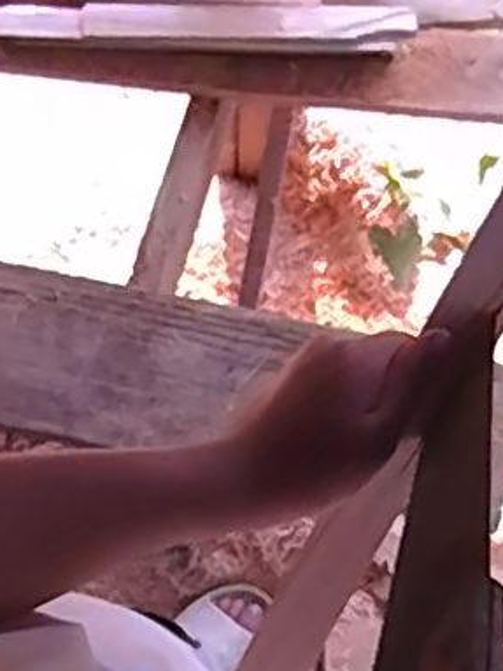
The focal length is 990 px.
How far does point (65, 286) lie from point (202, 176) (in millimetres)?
179

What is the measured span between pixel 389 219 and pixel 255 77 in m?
0.478

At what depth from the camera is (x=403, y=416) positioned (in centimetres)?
50.1

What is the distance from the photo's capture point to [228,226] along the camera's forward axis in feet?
4.966

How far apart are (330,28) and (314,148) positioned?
42.6 cm

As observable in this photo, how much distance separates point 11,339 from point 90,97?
2.127 ft

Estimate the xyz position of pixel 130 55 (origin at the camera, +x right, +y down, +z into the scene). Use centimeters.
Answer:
(-11.5, -26.3, 101.0)

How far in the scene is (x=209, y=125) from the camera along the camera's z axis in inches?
39.54

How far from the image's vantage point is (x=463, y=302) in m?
0.519

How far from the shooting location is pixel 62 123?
4.846ft

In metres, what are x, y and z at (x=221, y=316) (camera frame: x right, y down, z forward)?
(-0.027, -0.015, 0.926)

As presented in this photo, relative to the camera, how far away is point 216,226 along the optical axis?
1461mm

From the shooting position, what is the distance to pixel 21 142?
1477mm

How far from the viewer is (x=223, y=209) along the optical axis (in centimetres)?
149.7

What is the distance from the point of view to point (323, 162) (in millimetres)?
1423

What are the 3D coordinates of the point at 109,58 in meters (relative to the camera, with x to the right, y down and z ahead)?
(-0.136, -0.262, 1.018)
